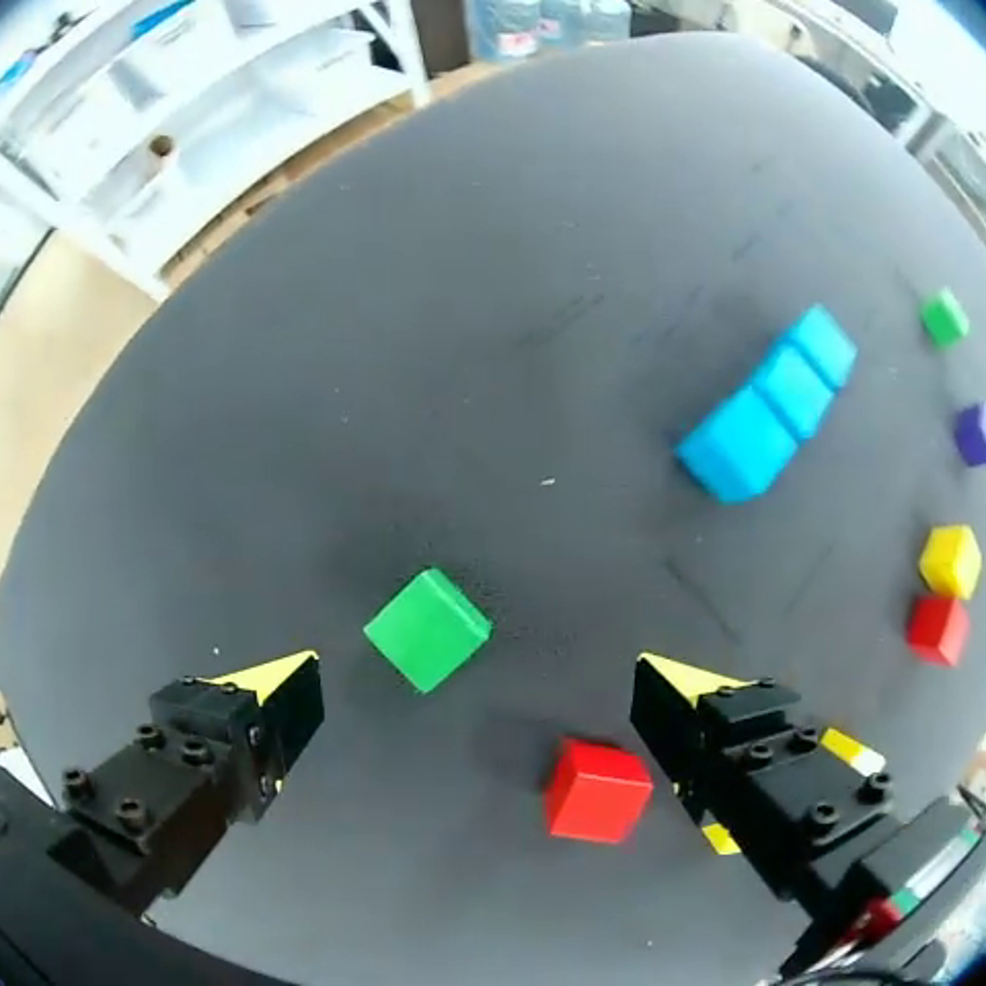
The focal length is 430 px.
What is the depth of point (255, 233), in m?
0.192
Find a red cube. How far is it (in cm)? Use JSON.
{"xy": [598, 789], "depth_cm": 12.5}
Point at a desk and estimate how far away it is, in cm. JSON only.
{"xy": [418, 370], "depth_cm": 17.6}
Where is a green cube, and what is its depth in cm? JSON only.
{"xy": [430, 631], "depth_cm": 13.7}
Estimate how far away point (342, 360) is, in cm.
17.9
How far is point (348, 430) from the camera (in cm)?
17.5
